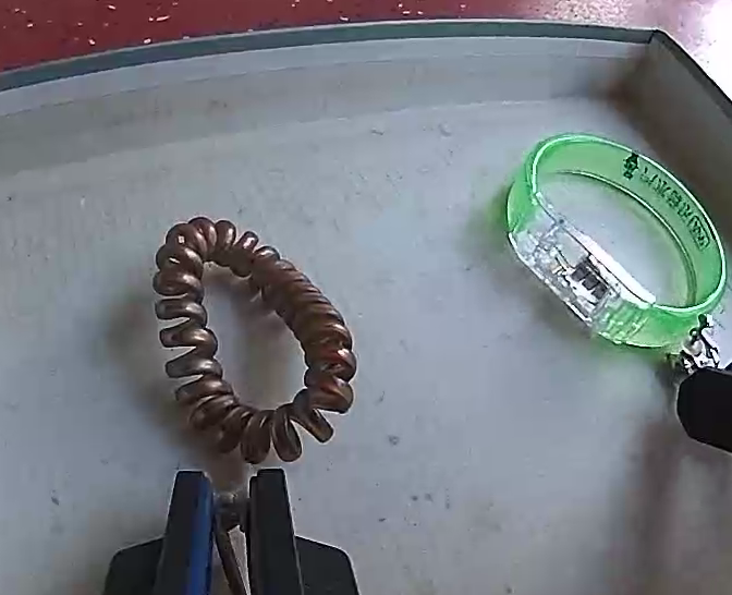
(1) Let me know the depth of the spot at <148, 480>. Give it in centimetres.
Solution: 13.2 centimetres
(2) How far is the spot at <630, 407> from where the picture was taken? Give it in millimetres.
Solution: 170 millimetres
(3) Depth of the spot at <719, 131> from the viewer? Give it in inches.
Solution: 9.0 inches
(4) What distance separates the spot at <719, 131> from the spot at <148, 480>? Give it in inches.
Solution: 9.1 inches
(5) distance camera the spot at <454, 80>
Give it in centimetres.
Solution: 21.9 centimetres
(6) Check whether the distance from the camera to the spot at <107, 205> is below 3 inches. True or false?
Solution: false
